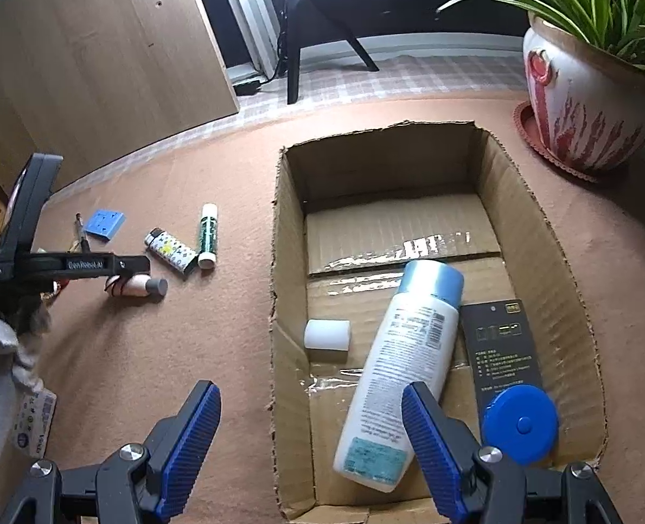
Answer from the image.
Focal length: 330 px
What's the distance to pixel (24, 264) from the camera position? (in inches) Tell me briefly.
6.4 inches from the camera.
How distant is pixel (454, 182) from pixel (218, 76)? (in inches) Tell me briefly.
That's roughly 13.7 inches.
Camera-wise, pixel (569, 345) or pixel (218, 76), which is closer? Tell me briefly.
Pixel (569, 345), by the look of it.
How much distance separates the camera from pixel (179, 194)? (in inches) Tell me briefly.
It's roughly 14.3 inches from the lens.
